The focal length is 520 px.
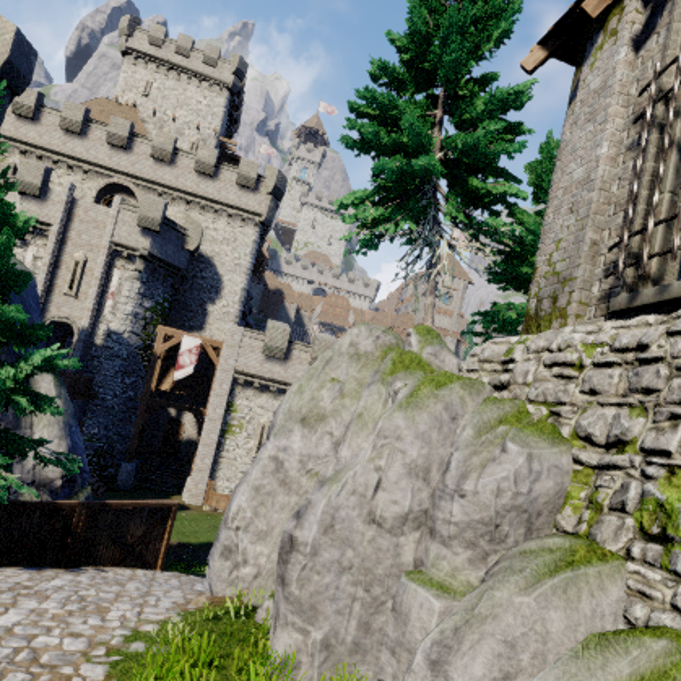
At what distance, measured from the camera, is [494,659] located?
4.18 m

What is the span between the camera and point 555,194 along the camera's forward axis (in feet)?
30.6

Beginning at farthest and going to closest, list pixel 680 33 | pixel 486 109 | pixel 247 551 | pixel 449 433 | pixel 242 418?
pixel 242 418, pixel 486 109, pixel 247 551, pixel 680 33, pixel 449 433

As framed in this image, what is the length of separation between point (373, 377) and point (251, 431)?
73.0 feet

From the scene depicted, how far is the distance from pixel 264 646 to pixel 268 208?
35.0 m

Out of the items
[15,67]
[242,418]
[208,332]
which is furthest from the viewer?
[208,332]

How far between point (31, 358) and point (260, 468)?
5435 millimetres

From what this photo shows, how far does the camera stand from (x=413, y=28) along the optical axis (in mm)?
14451

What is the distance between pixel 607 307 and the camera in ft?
23.9

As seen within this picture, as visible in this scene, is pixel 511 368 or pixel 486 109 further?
pixel 486 109

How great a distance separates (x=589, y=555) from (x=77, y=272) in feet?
107

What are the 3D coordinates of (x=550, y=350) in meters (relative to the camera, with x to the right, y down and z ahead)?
(2.89, 0.17, 7.39)

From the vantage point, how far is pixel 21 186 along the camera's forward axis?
99.8ft

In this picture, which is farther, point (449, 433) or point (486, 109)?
point (486, 109)

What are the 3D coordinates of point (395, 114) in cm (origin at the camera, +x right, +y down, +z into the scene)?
(141, -587, 1449)

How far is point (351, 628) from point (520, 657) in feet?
7.78

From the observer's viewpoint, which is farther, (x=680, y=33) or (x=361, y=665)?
(x=680, y=33)

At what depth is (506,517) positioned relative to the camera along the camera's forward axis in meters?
5.45

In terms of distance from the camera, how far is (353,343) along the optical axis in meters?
12.5

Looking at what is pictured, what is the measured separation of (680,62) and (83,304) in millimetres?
31364

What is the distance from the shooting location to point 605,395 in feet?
19.9

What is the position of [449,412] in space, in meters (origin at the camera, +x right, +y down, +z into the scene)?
(1.49, 1.02, 7.19)

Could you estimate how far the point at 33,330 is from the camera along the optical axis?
39.9 feet
